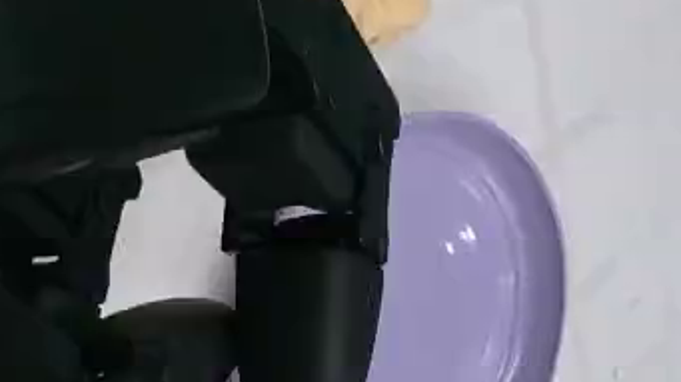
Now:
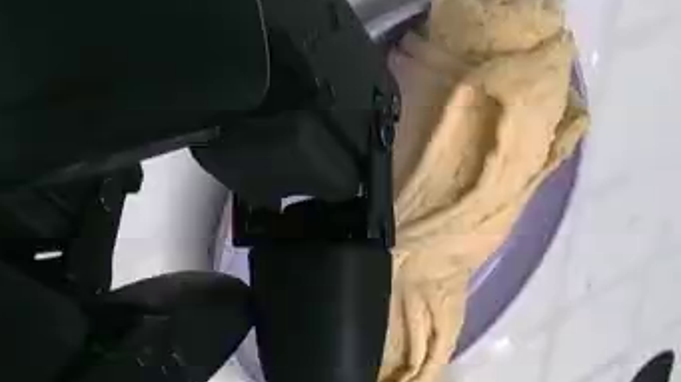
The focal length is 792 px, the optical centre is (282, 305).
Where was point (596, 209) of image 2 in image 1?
[594, 299]
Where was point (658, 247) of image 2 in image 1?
[667, 325]
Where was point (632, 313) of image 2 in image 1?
out of view
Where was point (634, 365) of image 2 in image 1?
out of view
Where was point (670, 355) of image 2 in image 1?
out of view
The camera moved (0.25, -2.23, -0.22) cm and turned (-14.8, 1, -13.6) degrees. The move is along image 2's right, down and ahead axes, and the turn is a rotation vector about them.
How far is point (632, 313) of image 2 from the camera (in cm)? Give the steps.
In image 1: out of view, so can't triangulate
Depth ≈ 55.1 cm
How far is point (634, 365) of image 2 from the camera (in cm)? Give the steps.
In image 1: out of view, so can't triangulate
Depth ≈ 60.0 cm
